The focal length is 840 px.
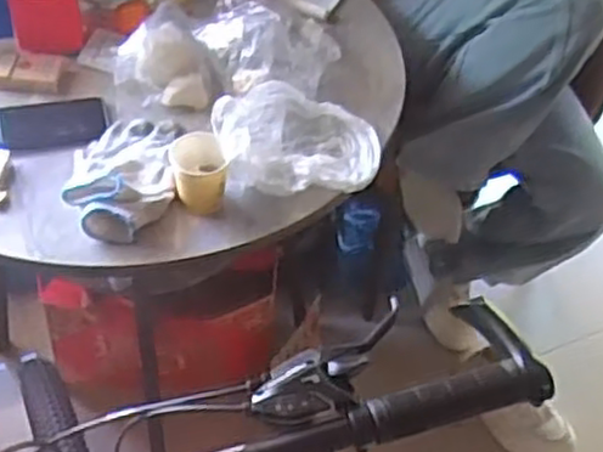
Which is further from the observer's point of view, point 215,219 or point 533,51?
point 533,51

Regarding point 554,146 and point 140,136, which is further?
point 554,146

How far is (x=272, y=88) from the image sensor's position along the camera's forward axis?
1.052m

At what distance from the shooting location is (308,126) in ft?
3.527

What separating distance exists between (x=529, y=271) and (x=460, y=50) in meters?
0.485

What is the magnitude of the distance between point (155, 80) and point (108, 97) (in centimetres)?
7.0

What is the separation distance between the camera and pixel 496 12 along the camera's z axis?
48.45 inches

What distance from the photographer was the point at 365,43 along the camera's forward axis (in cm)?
124.6

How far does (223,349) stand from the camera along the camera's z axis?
1.472 m

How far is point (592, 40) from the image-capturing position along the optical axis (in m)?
1.216

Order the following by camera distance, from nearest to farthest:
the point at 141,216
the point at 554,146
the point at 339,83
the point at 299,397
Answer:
the point at 299,397 < the point at 141,216 < the point at 339,83 < the point at 554,146

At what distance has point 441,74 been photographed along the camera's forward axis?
132.4 cm

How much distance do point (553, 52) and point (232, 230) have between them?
1.820 feet

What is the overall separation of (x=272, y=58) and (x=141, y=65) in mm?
173

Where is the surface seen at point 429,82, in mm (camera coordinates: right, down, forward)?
(204, -229, 1348)

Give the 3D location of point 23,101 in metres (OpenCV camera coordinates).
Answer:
(-0.368, -0.165, 1.102)

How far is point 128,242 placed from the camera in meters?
0.932

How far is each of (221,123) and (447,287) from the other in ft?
2.583

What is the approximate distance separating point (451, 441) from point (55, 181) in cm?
87.1

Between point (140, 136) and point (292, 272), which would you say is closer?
point (140, 136)

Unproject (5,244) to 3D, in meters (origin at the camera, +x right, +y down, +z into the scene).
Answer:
(-0.335, 0.021, 0.940)

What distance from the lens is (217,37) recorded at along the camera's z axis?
3.545 ft

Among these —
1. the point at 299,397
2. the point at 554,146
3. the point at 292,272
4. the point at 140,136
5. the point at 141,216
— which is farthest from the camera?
the point at 292,272
